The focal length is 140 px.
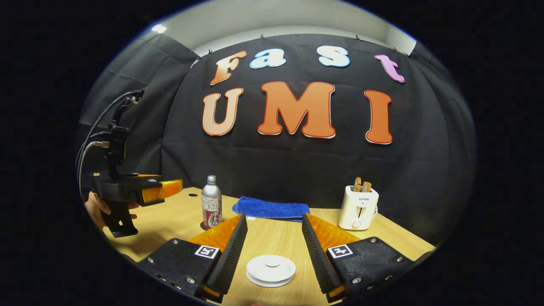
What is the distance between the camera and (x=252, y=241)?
332 millimetres

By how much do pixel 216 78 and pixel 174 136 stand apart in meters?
0.600

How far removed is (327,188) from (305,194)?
4.27 inches

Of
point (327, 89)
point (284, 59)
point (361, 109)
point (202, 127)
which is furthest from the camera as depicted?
point (202, 127)

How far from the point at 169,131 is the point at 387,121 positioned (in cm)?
146.0

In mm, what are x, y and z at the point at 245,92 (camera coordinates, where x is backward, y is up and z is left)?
(-695, 417, 157)

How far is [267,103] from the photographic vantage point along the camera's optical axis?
0.657m

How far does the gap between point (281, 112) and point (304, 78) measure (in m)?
0.260

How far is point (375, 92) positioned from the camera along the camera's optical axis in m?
0.468

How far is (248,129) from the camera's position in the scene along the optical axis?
27.09 inches

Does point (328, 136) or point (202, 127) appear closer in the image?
point (328, 136)

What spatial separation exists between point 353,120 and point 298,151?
12.26 inches

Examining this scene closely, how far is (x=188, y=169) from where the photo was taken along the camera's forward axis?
0.827 m

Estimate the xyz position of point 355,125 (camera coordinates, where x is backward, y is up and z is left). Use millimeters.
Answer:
(-531, 161, -382)

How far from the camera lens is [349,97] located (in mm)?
529

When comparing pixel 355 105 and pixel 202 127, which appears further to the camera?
pixel 202 127

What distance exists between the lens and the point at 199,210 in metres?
0.490

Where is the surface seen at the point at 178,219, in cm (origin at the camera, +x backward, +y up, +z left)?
(-36.2, -26.8, 35.2)

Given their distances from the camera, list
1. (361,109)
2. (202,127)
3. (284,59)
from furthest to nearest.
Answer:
(202,127) → (284,59) → (361,109)

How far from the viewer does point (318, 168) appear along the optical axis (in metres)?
0.599

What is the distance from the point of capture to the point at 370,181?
1.711 feet

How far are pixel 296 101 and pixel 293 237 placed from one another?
0.653m
